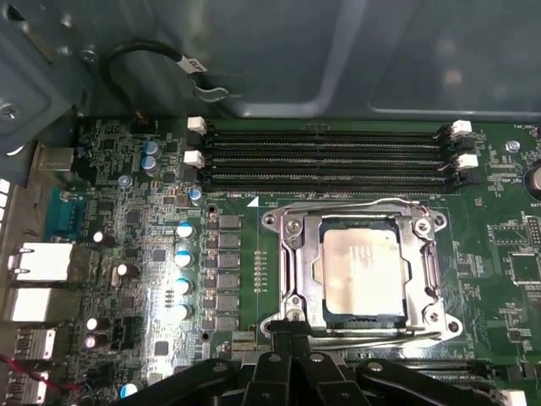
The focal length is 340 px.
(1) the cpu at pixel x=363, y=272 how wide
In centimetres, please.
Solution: 4.2 cm.
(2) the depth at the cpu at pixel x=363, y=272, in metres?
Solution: 0.172 m.
